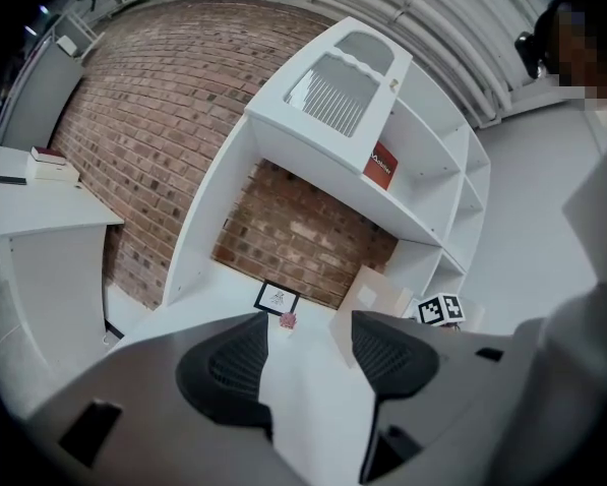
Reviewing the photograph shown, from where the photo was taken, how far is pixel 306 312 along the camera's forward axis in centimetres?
62.1

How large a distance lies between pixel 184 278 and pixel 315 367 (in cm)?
45.7

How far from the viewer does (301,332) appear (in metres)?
0.53

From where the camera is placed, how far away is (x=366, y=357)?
0.08 m

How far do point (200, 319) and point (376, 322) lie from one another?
0.46m

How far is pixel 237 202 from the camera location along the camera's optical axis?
0.59 m

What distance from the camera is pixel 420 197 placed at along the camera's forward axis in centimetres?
57.8

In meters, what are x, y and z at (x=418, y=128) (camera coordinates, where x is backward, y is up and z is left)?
(-0.369, 0.390, -0.392)

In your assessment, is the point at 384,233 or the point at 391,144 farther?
the point at 384,233

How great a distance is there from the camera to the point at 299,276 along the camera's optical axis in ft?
2.23

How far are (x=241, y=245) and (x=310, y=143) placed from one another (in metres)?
0.48

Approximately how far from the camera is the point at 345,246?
692 mm

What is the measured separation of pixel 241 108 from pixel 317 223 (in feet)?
2.05

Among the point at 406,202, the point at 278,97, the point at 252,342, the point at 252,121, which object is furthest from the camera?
the point at 406,202

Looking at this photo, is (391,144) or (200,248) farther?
(391,144)

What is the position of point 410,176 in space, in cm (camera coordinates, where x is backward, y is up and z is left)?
(-61.6, 32.3, -52.1)

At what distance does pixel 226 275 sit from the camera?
54.4 centimetres
